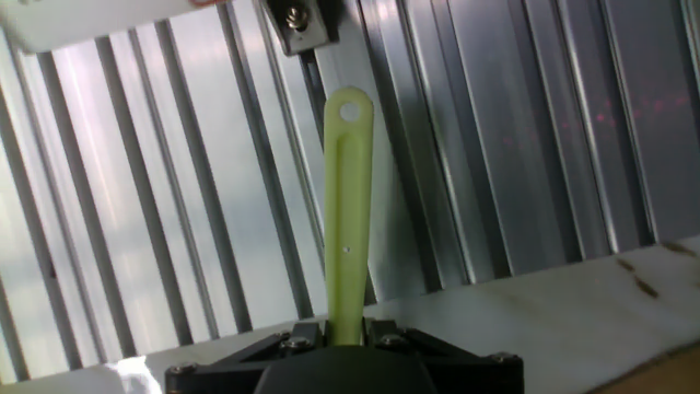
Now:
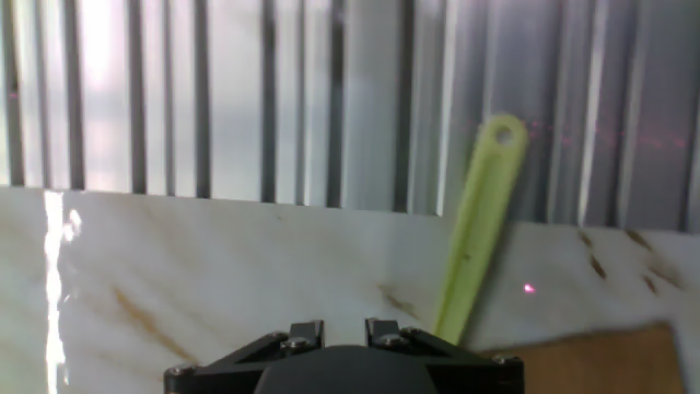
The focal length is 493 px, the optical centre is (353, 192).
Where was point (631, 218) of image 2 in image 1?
[663, 228]
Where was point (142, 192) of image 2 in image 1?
[189, 342]
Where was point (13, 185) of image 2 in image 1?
[72, 369]
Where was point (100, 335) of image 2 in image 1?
out of view
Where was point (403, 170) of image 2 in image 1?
[422, 249]
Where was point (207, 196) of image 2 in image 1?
[249, 328]
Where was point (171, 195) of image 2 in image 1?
[215, 337]
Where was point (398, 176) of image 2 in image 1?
[420, 256]
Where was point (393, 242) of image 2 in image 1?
[435, 321]
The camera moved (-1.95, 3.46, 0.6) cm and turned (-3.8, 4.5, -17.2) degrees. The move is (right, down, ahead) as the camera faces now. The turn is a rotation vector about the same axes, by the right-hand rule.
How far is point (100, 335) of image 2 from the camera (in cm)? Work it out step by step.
Match in image 1: out of view, so can't triangulate
Estimated depth ≈ 31.7 cm
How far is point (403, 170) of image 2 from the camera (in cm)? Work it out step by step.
Match in image 1: (422, 249)
Lens distortion: small
With the camera's turn undone = (422, 249) rotated by (3.8, -4.5, 17.2) degrees = (368, 228)
Parallax in y = 228 - 170 = 58 px
Pixels from centre = 228 - 192 = 36 px
Depth = (focal length × move down - pixels from centre × move ahead) / parallax = (493 × 3.46 - 36 × 0.6) / 58 = (1705.78 - 21.6) / 58 = 1684.18 / 58 = 29.0 cm
